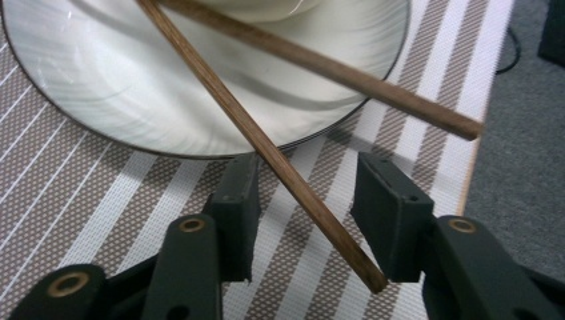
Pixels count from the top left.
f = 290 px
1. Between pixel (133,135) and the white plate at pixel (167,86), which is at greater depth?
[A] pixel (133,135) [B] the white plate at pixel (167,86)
[B] the white plate at pixel (167,86)
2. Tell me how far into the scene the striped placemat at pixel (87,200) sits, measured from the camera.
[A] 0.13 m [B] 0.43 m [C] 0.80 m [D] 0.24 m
[A] 0.13 m
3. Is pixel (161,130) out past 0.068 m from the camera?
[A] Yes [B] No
[A] Yes
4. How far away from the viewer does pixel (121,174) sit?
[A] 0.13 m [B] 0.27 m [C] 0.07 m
[A] 0.13 m
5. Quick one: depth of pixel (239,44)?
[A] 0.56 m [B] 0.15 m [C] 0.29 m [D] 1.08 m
[B] 0.15 m
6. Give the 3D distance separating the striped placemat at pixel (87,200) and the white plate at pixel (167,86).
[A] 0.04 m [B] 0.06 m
[B] 0.06 m
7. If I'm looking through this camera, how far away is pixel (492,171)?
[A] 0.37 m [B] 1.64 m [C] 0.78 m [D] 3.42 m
[C] 0.78 m
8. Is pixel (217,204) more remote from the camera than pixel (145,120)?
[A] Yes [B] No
[B] No
